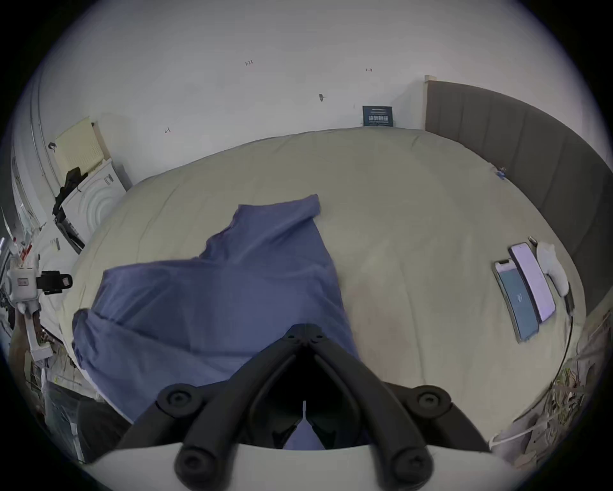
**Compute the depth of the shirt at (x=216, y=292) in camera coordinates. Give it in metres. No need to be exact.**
0.22 m

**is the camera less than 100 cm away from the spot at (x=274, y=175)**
yes

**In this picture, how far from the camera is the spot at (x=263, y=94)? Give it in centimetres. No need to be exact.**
72 cm

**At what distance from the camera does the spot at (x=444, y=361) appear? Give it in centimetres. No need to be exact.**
14 cm

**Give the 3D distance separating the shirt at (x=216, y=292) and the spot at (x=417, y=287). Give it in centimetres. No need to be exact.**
27 cm

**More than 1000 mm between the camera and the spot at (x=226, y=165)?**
no

